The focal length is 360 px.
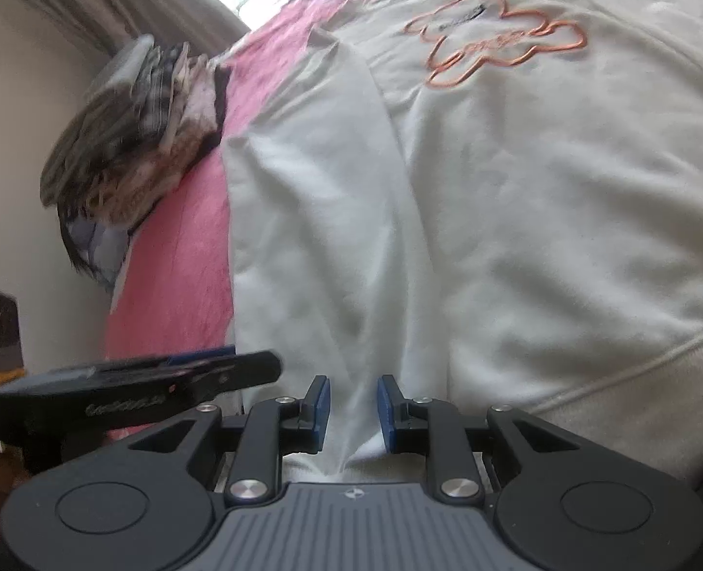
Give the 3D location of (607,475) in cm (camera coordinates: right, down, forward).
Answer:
(5.0, 3.6, 5.0)

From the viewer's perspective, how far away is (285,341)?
0.685 ft

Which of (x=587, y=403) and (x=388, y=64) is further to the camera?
(x=388, y=64)

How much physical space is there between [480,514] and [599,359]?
94 millimetres

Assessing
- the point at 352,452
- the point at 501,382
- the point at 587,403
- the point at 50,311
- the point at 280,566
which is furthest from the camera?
the point at 50,311

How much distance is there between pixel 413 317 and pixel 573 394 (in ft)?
0.253

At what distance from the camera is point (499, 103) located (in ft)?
0.595

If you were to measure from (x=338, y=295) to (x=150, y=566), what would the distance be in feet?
0.546

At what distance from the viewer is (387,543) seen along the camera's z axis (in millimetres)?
44

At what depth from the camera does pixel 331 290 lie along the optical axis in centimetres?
19.9

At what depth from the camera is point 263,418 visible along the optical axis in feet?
0.268

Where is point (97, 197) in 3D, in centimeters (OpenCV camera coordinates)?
(-37.0, -13.2, 42.3)

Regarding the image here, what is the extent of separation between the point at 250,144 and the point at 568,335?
0.331m

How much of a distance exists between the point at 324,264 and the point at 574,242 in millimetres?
134

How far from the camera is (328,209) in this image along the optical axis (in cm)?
22.3

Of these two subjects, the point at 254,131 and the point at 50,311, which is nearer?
the point at 254,131

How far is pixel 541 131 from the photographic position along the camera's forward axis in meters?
0.159

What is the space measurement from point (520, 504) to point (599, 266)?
0.109 m

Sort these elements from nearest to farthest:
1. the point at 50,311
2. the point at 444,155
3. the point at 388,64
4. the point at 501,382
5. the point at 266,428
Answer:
the point at 266,428 < the point at 501,382 < the point at 444,155 < the point at 388,64 < the point at 50,311

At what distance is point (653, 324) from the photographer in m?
0.098

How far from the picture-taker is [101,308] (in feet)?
3.492

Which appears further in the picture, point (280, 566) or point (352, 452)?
point (352, 452)

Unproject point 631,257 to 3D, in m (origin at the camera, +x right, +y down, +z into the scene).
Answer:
(0.110, -0.012, 0.111)
